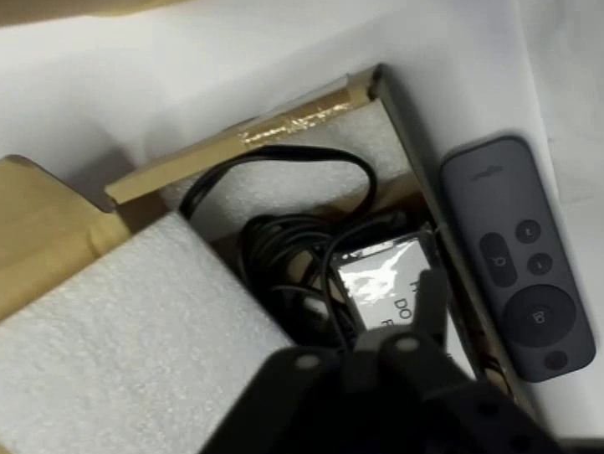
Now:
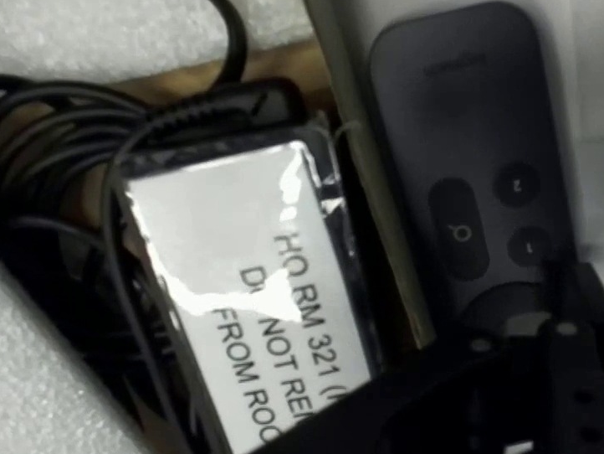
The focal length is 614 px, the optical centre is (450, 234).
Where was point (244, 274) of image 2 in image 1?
[396, 303]
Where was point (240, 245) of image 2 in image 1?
[393, 290]
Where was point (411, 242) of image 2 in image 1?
[471, 269]
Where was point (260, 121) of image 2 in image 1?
[394, 226]
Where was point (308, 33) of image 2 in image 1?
[408, 171]
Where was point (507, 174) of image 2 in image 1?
[521, 226]
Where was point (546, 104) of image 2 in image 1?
[538, 187]
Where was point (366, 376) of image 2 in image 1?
[460, 346]
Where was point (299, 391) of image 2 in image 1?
hidden
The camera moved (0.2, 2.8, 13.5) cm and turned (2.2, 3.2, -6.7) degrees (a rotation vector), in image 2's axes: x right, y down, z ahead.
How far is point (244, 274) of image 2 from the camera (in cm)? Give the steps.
Same point in image 1: (396, 303)
Lens distortion: small
Without the rotation = (396, 303) rotated by (-2.2, -3.2, 6.7) degrees = (352, 319)
Parallax in x = 352 − 244 = 108 px
Pixels from centre = 352 − 450 = -98 px
Depth = (focal length × move right − pixels from centre × move ahead) ÷ parallax = (614 × 0.2 − (-98) × 13.5) ÷ 108 = (122.8 − (-1323)) ÷ 108 = 1445.8 ÷ 108 = 13.4 cm
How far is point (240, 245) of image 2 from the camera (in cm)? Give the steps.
Same point in image 1: (393, 290)
Lens distortion: small
Without the rotation = (393, 290) rotated by (-2.2, -3.2, 6.7) degrees = (350, 305)
Parallax in x = 350 − 240 = 110 px
Pixels from centre = 350 − 450 = -100 px
Depth = (focal length × move right − pixels from centre × move ahead) ÷ parallax = (614 × 0.2 − (-100) × 13.5) ÷ 110 = (122.8 − (-1350)) ÷ 110 = 1472.8 ÷ 110 = 13.4 cm
